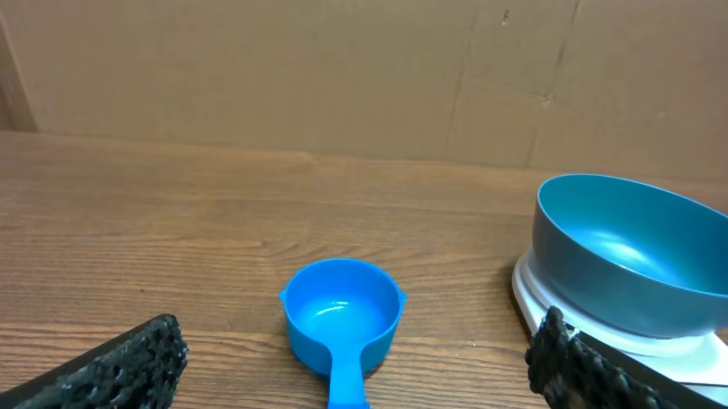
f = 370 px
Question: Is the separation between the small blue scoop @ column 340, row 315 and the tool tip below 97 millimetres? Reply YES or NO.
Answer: NO

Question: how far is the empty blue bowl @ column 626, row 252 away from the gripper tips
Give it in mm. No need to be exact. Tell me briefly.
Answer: Close to 368 millimetres.

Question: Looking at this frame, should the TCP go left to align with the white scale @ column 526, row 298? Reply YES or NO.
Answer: NO

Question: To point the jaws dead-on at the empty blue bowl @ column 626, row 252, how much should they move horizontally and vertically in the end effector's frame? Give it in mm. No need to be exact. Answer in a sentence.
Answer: Go 256 millimetres right and 128 millimetres down.

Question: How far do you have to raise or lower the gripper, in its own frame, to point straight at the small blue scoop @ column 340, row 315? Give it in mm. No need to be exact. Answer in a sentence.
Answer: Shift 148 millimetres down.

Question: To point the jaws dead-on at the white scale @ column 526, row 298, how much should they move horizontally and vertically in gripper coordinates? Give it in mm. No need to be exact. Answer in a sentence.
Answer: Move the gripper 142 millimetres right and 144 millimetres down.

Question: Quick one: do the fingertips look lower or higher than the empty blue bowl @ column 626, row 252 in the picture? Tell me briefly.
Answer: In the picture, the fingertips appear lower than the empty blue bowl @ column 626, row 252.

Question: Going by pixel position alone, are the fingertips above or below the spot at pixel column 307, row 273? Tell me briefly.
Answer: The fingertips appear below the spot at pixel column 307, row 273 in the photo.

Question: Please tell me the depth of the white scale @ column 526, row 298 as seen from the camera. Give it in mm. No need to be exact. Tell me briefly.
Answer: 324 millimetres.

